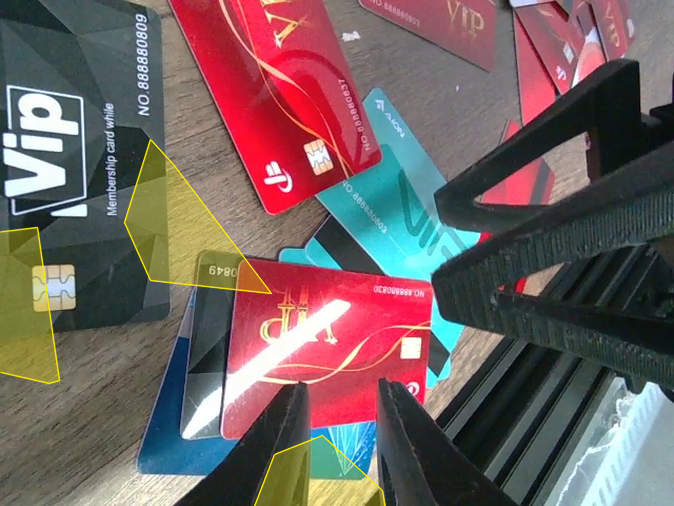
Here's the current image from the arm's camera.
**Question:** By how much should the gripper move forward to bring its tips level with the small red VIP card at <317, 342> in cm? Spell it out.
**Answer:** four centimetres

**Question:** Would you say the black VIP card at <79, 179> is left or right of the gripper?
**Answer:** left

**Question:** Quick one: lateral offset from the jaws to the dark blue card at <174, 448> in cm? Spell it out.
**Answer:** left by five centimetres

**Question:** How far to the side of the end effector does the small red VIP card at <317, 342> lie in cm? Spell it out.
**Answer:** left by one centimetre

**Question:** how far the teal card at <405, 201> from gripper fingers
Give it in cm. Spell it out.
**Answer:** ten centimetres

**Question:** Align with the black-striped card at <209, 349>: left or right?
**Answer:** left

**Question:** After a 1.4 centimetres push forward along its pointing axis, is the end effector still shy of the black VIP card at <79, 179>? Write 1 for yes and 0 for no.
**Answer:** 1

